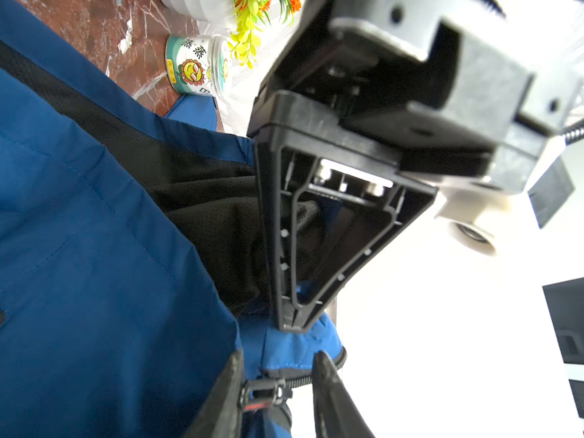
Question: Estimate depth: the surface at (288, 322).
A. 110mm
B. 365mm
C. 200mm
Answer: A

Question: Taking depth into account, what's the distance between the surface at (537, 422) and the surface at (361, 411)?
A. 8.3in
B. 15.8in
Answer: B

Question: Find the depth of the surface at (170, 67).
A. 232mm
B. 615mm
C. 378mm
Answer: C

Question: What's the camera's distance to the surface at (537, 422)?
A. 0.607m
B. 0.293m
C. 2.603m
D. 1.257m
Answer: A

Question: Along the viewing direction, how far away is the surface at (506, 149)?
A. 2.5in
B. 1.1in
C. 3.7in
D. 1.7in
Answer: A

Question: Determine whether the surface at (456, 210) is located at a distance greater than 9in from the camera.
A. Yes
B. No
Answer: B

